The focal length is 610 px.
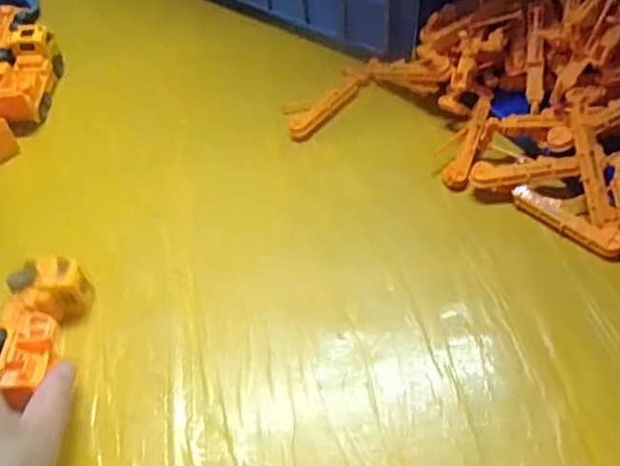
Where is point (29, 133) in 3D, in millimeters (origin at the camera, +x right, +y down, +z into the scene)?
(-251, -89, 550)

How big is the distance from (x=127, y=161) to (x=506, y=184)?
0.32m

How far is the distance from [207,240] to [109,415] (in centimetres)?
14.4

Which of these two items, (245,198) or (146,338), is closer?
(146,338)

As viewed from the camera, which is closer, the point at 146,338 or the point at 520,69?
the point at 146,338

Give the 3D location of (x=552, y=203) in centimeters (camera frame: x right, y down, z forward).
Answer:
(17.8, -2.2, 45.4)

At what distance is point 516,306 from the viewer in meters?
0.42

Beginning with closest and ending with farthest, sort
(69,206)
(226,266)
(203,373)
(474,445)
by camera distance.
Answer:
(474,445) < (203,373) < (226,266) < (69,206)

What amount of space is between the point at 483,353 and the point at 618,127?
22.0 cm

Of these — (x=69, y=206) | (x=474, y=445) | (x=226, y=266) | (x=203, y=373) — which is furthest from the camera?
(x=69, y=206)

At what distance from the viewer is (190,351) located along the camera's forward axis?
411 mm

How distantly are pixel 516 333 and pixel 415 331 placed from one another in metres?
0.07

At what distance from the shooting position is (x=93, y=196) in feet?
1.66

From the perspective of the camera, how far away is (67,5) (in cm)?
68.1

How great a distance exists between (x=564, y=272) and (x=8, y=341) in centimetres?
37.1

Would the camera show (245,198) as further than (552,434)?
Yes

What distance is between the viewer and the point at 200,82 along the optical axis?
596 mm

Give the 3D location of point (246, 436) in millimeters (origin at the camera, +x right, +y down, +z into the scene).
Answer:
(-39, 124, 374)

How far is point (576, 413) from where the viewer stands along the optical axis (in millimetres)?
369

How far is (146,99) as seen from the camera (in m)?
0.58

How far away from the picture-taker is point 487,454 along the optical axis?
1.175ft

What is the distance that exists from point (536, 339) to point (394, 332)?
92mm

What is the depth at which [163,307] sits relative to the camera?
433 mm
